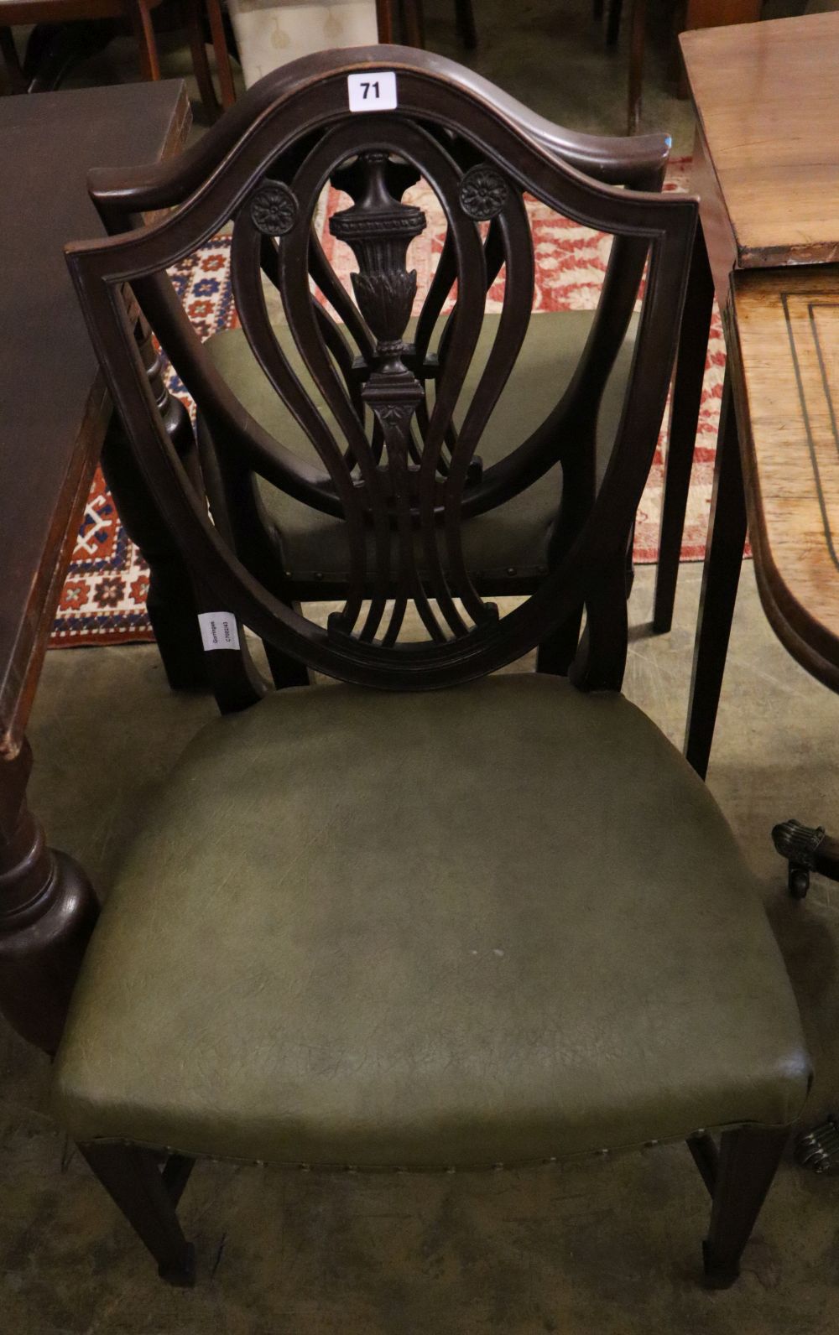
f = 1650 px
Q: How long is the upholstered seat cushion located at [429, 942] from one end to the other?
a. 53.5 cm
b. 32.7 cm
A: a
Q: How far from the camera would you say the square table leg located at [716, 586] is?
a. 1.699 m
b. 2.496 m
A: a
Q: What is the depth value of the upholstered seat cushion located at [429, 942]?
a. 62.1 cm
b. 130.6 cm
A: b
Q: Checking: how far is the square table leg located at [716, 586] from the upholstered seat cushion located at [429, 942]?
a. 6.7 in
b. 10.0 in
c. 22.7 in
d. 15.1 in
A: c
